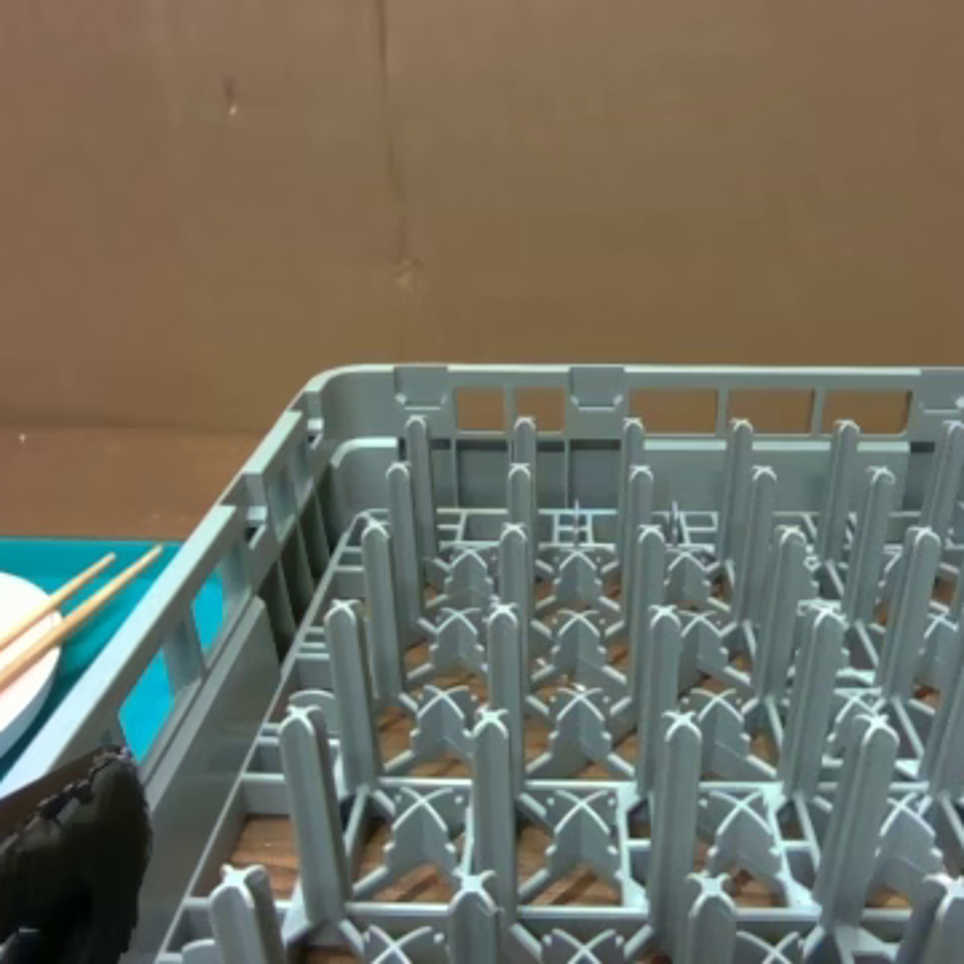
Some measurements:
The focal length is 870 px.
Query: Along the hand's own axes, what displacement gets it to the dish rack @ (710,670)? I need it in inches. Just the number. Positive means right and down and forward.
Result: 2.6, 6.3, 9.3
